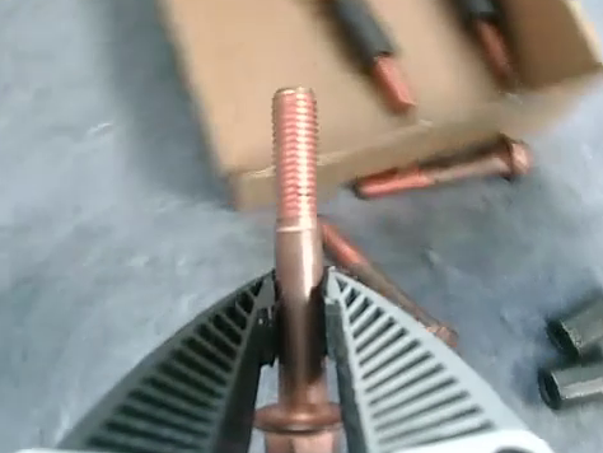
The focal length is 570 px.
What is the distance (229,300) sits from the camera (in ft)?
0.40

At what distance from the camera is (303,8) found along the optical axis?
10.98 inches

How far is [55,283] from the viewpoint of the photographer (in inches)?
9.50

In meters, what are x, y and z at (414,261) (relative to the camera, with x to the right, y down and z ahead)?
(0.049, 0.015, 0.248)

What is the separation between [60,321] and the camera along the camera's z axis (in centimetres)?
23.7

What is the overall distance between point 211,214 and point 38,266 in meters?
0.07

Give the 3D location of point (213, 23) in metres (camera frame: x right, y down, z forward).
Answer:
(-0.042, -0.098, 0.274)

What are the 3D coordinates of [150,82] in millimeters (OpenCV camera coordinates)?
(-70, -68, 269)

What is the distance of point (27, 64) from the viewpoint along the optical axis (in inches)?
10.62

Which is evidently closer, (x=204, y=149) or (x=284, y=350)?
(x=284, y=350)

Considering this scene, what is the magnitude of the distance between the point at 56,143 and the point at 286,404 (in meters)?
0.19

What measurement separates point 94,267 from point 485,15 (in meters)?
0.21

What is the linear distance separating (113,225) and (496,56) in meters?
0.19

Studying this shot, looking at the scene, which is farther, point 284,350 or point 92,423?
point 284,350

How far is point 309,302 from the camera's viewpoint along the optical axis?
0.13 m

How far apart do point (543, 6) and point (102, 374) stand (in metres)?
0.24

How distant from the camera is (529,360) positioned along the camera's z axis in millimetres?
238

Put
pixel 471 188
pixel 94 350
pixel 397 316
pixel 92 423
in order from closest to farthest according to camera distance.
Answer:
pixel 92 423
pixel 397 316
pixel 94 350
pixel 471 188

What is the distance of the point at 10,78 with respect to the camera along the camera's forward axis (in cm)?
26.7

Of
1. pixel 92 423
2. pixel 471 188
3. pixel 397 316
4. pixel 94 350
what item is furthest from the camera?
pixel 471 188

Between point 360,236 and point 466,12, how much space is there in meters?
0.12

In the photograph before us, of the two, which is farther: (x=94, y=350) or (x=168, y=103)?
(x=168, y=103)

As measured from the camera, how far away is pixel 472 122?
22.0cm
